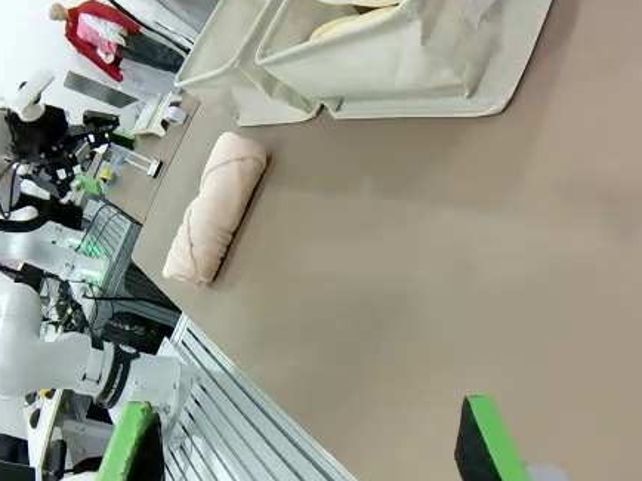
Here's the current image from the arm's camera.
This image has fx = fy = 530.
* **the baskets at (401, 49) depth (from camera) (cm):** 37.4
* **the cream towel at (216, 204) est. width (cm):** 7.3
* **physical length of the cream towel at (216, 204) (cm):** 21.4
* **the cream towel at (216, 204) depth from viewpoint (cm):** 69.4
